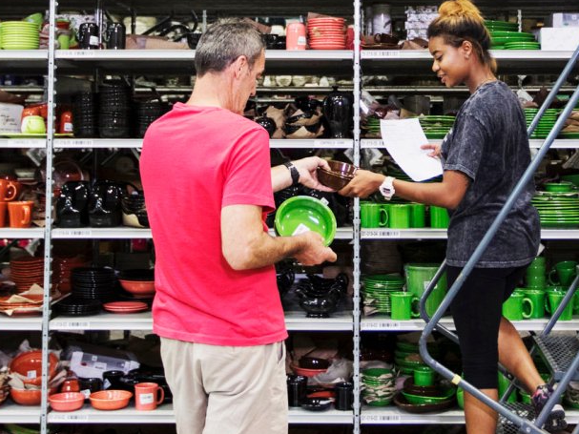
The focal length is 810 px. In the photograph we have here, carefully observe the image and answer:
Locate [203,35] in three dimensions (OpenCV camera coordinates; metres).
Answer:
(-0.28, -0.61, 2.79)

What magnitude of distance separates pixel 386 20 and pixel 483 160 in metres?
1.49

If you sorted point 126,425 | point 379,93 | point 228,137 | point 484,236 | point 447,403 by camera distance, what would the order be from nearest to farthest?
1. point 228,137
2. point 484,236
3. point 447,403
4. point 126,425
5. point 379,93

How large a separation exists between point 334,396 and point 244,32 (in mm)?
2114

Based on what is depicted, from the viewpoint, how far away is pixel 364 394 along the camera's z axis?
4156mm

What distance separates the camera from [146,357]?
480 cm

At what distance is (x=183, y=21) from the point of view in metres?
5.60

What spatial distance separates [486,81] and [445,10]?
1.11ft

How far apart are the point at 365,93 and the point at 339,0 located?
2.66ft

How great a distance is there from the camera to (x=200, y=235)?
2.63 metres

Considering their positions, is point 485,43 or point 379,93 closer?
point 485,43

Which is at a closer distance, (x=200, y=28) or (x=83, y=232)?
(x=83, y=232)

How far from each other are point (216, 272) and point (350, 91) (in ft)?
7.31

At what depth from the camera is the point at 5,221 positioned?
14.5 ft

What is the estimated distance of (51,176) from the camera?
13.9ft

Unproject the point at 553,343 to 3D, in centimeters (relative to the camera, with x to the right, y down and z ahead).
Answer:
(116, 56, 346)

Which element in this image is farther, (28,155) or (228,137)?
(28,155)

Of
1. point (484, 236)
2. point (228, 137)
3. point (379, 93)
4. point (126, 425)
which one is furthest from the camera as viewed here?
point (379, 93)

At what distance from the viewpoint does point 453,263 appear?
11.0 ft

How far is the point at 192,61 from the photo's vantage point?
4.46 metres

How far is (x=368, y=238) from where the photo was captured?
433 centimetres

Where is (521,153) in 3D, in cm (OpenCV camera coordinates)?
(97, -27, 330)

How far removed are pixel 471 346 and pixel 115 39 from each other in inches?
96.2
